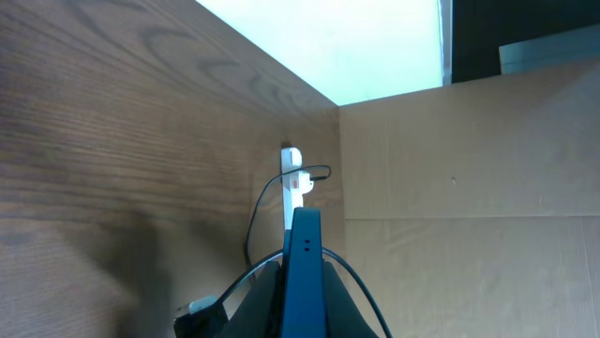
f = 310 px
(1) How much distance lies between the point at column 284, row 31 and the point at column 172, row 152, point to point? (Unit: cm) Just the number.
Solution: 33.7
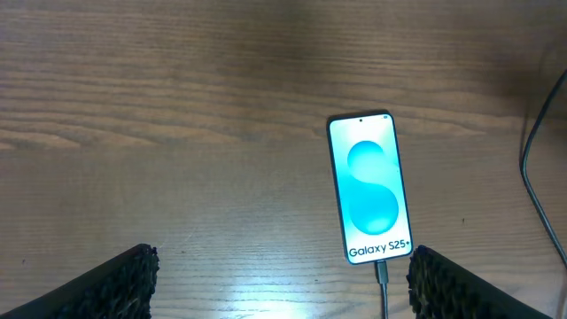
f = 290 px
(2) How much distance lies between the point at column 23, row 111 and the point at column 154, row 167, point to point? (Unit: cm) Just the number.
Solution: 14.0
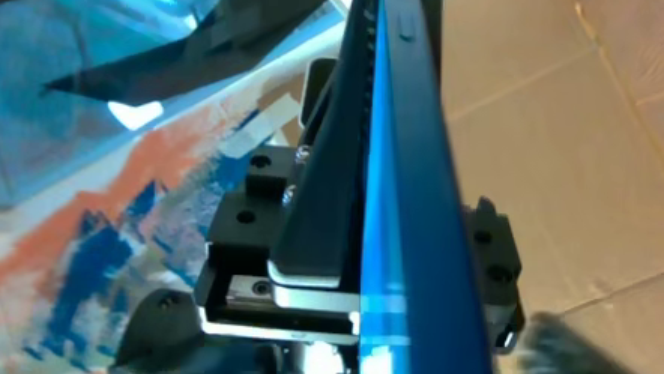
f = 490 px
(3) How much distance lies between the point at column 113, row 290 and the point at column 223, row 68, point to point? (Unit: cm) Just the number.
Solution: 49.8
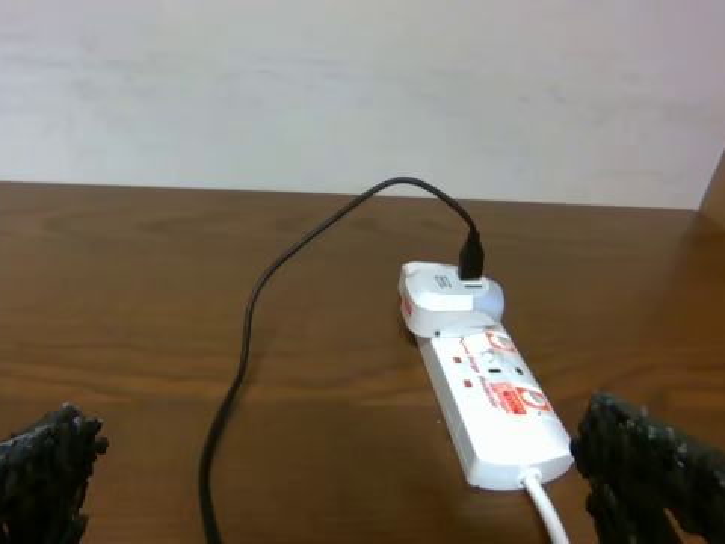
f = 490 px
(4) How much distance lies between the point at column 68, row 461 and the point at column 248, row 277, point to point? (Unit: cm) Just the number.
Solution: 35.8
